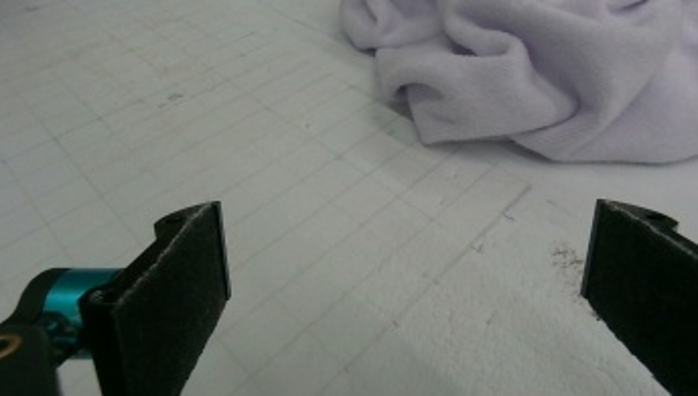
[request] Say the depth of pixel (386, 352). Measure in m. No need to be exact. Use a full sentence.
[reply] In this image, the depth of pixel (386, 352) is roughly 0.15 metres.
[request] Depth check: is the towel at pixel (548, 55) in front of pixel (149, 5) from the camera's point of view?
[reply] yes
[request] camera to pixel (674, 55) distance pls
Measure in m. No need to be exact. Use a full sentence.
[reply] From the viewpoint of this photo, pixel (674, 55) is 0.21 metres away.
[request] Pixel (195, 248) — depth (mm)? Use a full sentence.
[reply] Along the camera's viewing axis, pixel (195, 248) is 86 millimetres out.
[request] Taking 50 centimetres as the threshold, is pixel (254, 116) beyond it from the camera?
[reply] no
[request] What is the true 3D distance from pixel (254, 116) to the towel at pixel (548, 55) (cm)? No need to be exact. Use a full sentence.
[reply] The estimated distance from the towel at pixel (548, 55) to pixel (254, 116) is 15 centimetres.
